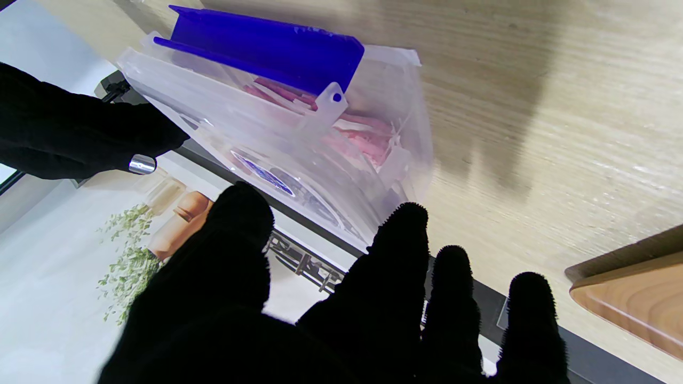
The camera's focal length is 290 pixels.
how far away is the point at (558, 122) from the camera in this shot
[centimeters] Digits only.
11.4

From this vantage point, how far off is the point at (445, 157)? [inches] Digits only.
7.1

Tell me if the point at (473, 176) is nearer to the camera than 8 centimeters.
no

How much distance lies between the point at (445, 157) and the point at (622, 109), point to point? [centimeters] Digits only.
8.9

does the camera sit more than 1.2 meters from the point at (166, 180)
no

